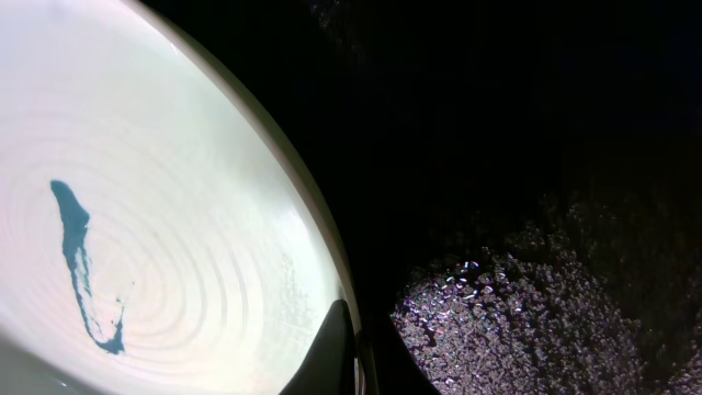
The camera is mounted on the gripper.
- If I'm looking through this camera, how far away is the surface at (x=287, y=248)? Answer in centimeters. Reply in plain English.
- In camera coordinates, the surface at (x=287, y=248) has a depth of 9.9 cm.
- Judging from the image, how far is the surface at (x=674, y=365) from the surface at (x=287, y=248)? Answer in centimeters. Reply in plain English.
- The straight-line distance between the surface at (x=674, y=365) and the surface at (x=287, y=248) is 10.1 cm.
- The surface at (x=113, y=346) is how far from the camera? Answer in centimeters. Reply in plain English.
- The surface at (x=113, y=346) has a depth from the camera of 14.0 cm.
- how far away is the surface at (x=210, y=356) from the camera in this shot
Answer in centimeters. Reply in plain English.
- The surface at (x=210, y=356) has a depth from the camera of 12.7 cm.
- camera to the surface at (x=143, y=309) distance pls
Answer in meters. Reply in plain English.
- The surface at (x=143, y=309) is at a depth of 0.127 m.
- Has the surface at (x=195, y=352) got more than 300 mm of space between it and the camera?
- No.
